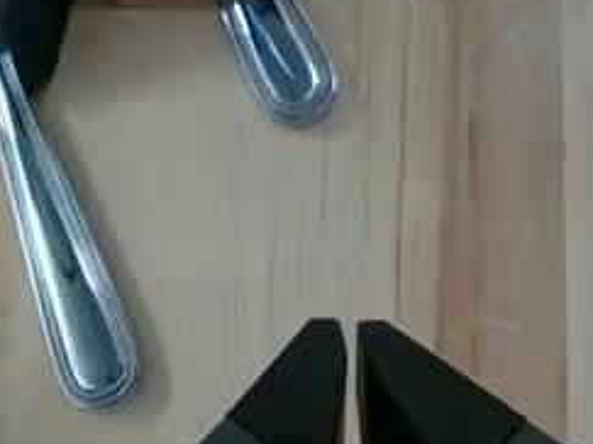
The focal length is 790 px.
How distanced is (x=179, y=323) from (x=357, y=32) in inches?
3.37

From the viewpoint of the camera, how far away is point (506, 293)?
0.188m

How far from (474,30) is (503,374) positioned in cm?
8.5

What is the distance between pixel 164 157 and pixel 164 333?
1.73 inches

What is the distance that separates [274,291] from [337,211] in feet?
0.082

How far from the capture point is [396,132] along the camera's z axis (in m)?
0.196

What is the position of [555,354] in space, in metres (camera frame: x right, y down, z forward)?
(0.060, 0.031, 0.185)

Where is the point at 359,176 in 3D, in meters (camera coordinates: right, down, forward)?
(0.015, -0.011, 0.195)

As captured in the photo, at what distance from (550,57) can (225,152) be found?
0.084 meters

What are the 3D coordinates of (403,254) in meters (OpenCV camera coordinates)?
(0.026, 0.008, 0.191)

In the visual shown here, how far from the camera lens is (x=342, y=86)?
19.9 cm

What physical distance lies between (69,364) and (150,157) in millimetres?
55

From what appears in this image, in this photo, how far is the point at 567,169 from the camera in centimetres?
19.2

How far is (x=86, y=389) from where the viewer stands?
191 millimetres

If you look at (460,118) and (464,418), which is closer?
(464,418)

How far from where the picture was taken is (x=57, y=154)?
201 mm

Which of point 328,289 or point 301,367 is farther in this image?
point 328,289

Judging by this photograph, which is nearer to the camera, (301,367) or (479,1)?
(301,367)

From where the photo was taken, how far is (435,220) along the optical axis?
192mm

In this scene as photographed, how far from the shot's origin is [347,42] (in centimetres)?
20.1

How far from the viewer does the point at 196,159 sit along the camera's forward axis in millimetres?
199
